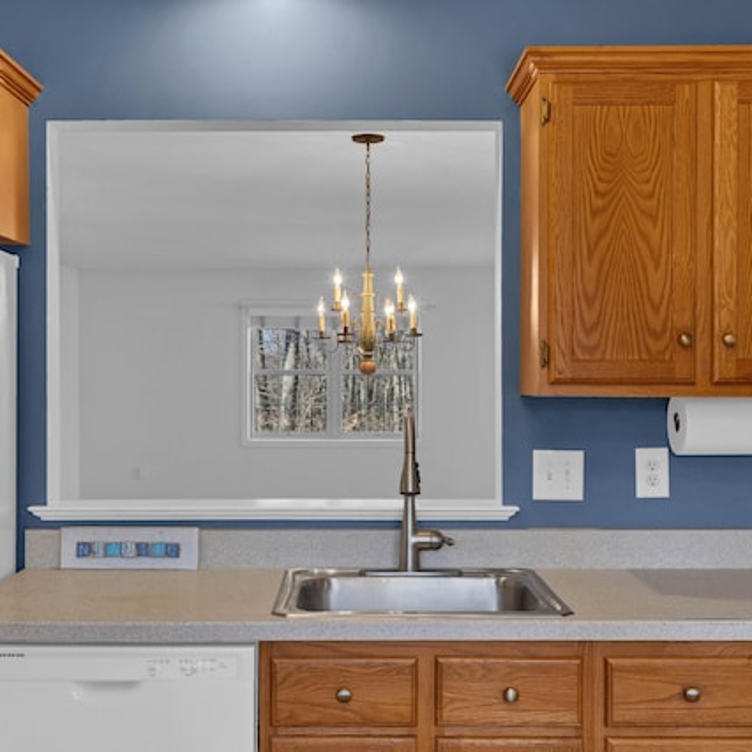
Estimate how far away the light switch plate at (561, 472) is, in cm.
257.0
